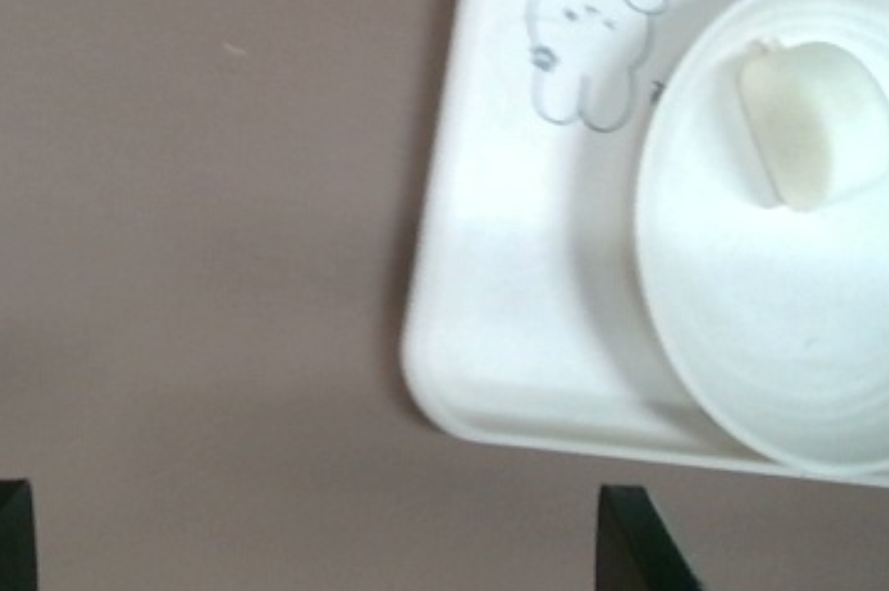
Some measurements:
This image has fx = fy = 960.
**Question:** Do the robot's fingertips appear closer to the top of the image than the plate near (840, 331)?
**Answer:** No.

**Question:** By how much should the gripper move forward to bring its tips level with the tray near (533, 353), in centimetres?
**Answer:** About 20.6 cm.

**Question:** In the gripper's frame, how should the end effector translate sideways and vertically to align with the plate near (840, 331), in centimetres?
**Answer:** 21.1 cm right, 2.4 cm down.

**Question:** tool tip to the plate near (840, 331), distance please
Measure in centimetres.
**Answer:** About 32.3 cm.

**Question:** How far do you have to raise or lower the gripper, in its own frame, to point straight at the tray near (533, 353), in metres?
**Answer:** 0.023 m down.

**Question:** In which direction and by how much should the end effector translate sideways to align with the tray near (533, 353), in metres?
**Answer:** 0.072 m right.

